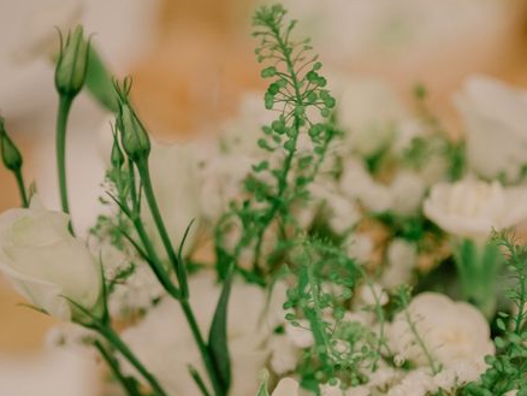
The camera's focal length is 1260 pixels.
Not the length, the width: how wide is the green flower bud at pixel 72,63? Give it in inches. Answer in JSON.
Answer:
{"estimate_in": 0.5}
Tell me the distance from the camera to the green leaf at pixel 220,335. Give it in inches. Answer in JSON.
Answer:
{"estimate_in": 20.0}
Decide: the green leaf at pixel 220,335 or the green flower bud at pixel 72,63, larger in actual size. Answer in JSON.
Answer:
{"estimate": "green leaf"}
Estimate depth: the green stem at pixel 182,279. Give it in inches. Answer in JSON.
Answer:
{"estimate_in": 19.2}
